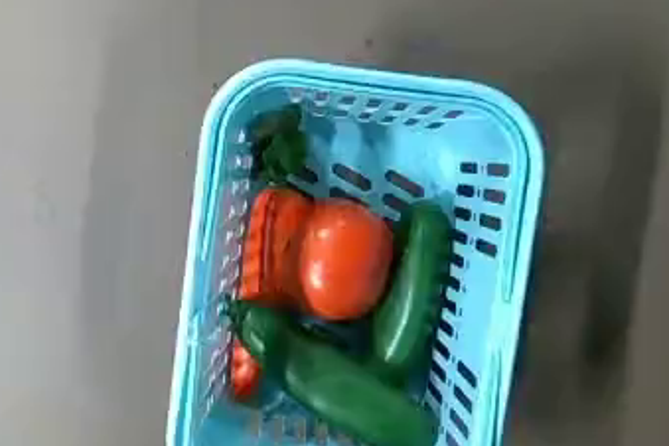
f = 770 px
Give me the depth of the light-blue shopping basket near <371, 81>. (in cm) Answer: 44
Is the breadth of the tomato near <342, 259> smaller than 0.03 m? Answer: no
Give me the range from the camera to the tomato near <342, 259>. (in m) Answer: 0.53
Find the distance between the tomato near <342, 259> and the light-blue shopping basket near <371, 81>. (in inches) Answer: 5
